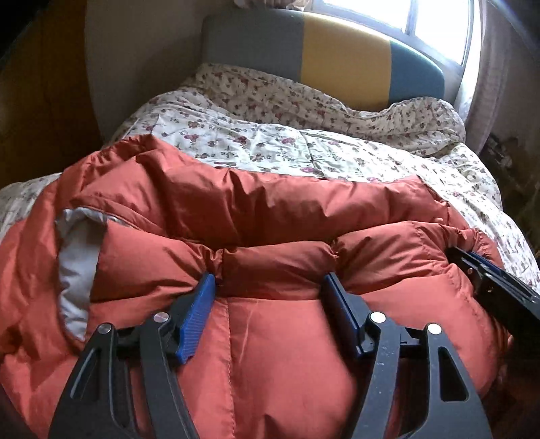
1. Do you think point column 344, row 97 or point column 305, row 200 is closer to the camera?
Point column 305, row 200
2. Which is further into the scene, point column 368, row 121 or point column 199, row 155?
Point column 368, row 121
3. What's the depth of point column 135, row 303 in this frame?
7.9cm
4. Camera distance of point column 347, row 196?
13.2cm
